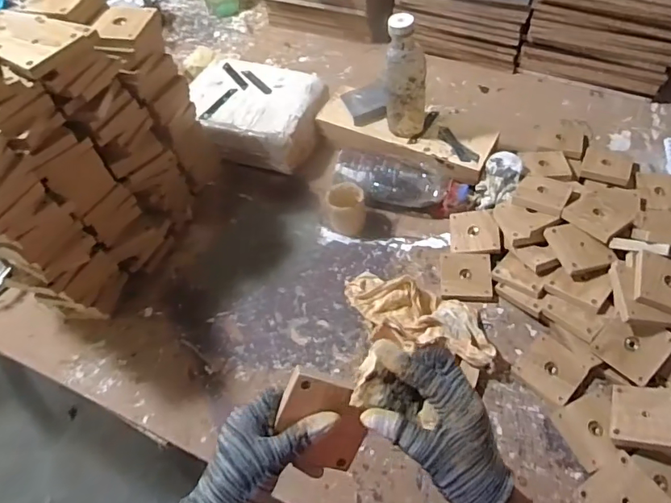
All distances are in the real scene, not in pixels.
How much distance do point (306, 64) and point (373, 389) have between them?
937 mm

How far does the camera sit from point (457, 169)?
855 millimetres

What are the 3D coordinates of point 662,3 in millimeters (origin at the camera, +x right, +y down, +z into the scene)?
(581, -440, 829)

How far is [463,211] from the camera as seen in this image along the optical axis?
874mm

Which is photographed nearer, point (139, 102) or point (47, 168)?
point (47, 168)

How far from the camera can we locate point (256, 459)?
39.8cm

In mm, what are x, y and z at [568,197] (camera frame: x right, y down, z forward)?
(392, -90, 795)

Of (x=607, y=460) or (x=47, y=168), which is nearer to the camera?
(x=607, y=460)

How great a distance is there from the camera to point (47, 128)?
650mm

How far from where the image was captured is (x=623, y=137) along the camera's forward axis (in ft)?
3.048

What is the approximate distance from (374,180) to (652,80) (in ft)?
1.980

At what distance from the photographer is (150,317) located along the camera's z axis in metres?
0.810

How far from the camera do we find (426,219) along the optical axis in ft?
2.922

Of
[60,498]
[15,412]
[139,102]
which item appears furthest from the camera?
[15,412]

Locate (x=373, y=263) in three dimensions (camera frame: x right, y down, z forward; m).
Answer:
(0.067, 0.022, 0.837)

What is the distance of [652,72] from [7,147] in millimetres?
1075

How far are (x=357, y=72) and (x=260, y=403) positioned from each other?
0.889 metres

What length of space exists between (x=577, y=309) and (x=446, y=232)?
25.6 cm

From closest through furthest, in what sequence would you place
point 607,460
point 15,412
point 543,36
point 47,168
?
point 607,460 < point 47,168 < point 543,36 < point 15,412

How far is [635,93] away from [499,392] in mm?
717

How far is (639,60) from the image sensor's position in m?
0.911

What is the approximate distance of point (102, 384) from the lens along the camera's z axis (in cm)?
73.7

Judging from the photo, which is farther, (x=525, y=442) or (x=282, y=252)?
(x=282, y=252)
